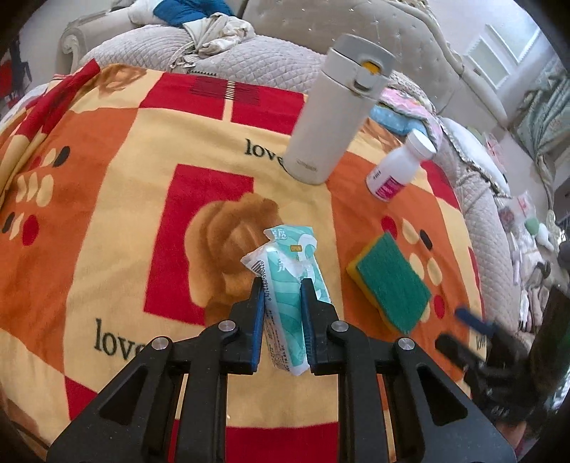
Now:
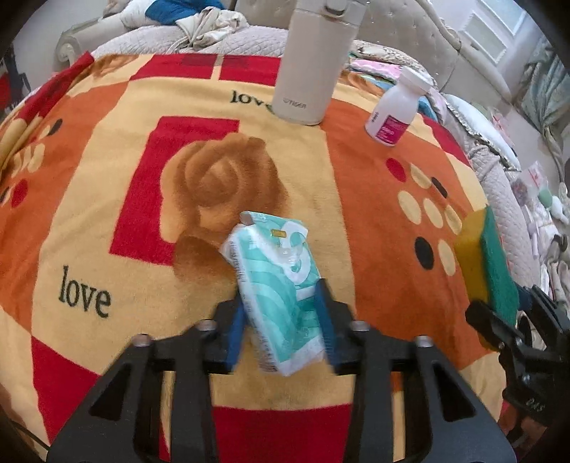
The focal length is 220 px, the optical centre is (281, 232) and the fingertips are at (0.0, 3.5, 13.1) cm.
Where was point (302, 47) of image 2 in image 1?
[323, 113]
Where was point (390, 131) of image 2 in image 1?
[389, 191]
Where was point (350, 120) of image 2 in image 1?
[353, 174]
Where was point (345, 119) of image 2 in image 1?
[349, 173]
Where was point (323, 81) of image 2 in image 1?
[336, 146]
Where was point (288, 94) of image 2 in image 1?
[302, 157]
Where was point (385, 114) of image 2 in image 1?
[387, 175]
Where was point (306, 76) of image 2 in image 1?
[322, 142]
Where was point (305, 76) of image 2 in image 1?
[320, 143]
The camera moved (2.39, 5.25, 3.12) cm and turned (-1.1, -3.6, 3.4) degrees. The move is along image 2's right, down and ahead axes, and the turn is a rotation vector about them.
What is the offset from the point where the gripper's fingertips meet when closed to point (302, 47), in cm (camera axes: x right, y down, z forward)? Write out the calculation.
Same point in image 1: (323, 113)
Lens distortion: too large to triangulate
Depth by eye ≈ 14.4 cm
Right of the camera ≈ 1.9 cm
Down from the camera ≈ -16.7 cm
From the fingertips = (right, down, depth) − fingertips = (1.9, -16.7, 14.4) − (0.0, 3.5, 13.1) = (1.9, -20.2, 1.3) cm
Between the fingers? no
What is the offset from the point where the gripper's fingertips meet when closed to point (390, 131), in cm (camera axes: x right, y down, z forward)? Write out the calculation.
Same point in image 1: (389, 191)
Lens distortion: too large to triangulate
Depth by eye ≈ 22.4 cm
Right of the camera ≈ 13.2 cm
Down from the camera ≈ -12.3 cm
From the fingertips = (right, down, depth) − fingertips = (13.2, -12.3, 22.4) − (0.0, 3.5, 13.1) = (13.2, -15.8, 9.3) cm
Between the fingers? no
